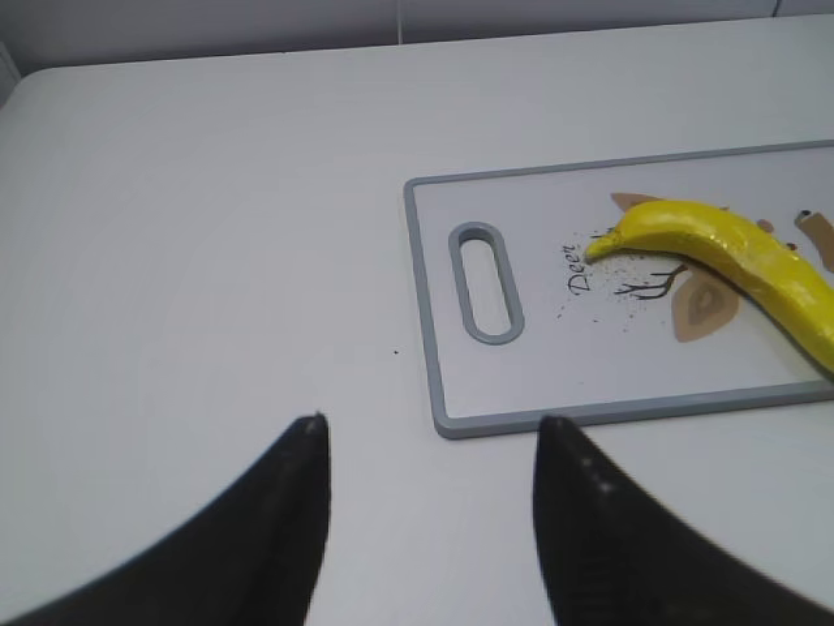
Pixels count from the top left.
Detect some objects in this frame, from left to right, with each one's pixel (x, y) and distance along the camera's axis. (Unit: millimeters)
1. white cutting board: [589, 352], 401 mm
2. yellow banana: [782, 282], 398 mm

